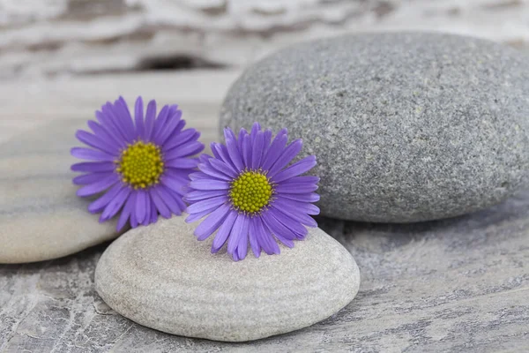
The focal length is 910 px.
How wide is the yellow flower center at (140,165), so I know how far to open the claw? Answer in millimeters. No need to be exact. 12
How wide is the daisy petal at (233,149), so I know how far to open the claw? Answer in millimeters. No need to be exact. 3
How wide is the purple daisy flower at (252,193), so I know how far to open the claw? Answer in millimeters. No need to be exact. 34
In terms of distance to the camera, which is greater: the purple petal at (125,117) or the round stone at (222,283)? purple petal
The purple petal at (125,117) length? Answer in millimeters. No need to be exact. 12
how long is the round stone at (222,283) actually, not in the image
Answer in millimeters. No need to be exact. 61
